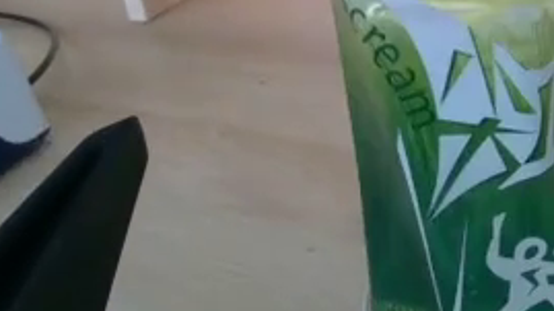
How far is pixel (x=99, y=163) from where the picture was taken (mm)? Answer in JSON. -> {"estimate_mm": 110}
What depth would a depth sensor at the camera report for pixel (x=318, y=186) (mm)? Answer in JSON. -> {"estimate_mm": 325}
Calculate the distance from pixel (x=318, y=186) to pixel (x=114, y=167). Answer in mm. Answer in JSON. -> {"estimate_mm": 220}
Who is nearer to the camera, pixel (x=71, y=33) or pixel (x=283, y=75)? Answer in JSON. -> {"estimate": "pixel (x=283, y=75)"}
What's the front-to-back distance from pixel (x=274, y=256) to pixel (x=3, y=174), relative to the camera (mm)? Answer in JSON. -> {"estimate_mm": 100}
Quick one: depth of pixel (x=114, y=167) (mm)? Answer in JSON. -> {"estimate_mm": 110}
